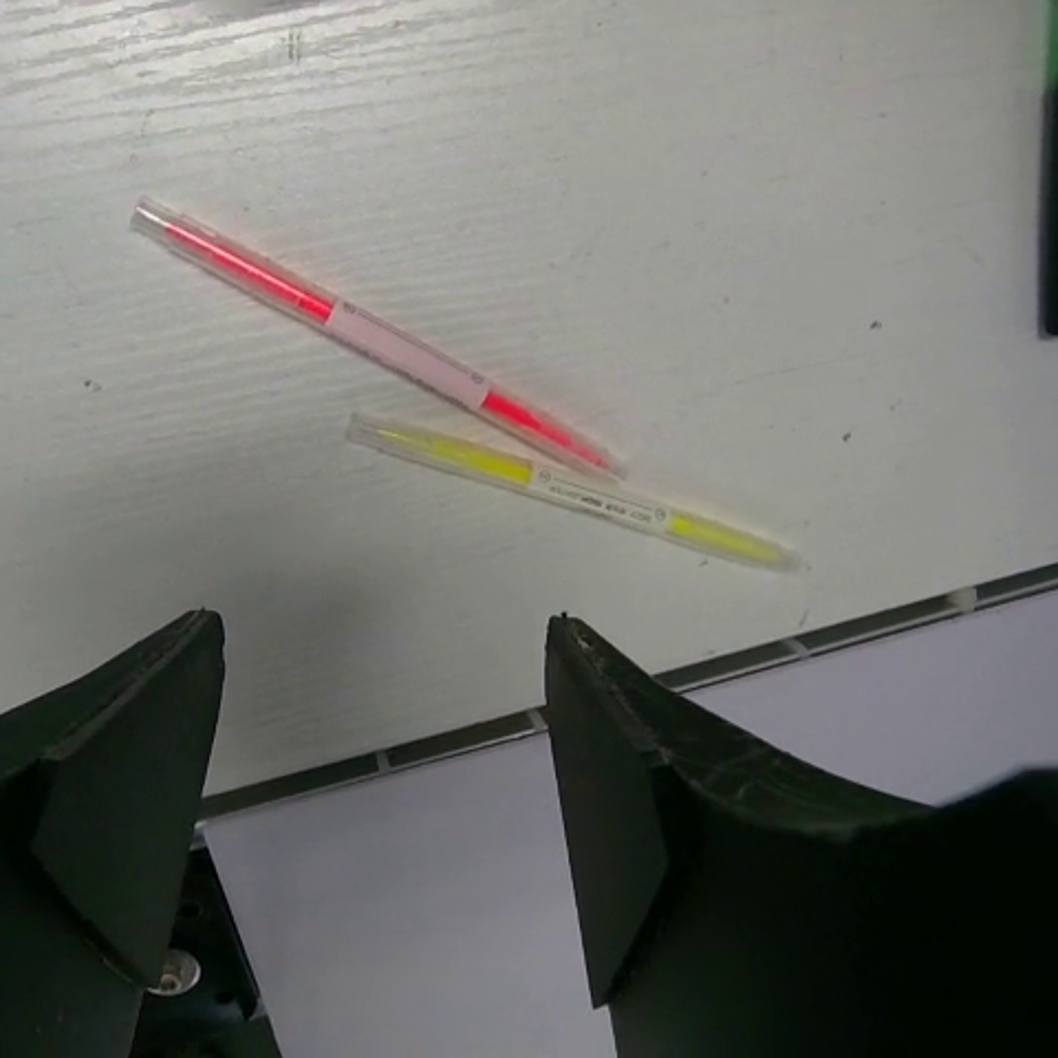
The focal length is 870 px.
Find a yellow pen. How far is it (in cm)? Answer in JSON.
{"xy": [435, 450], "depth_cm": 24.8}
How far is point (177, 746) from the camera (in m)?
0.123
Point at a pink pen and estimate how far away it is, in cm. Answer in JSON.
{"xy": [274, 285], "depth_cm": 22.3}
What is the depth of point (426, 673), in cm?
27.7
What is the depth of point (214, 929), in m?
0.288
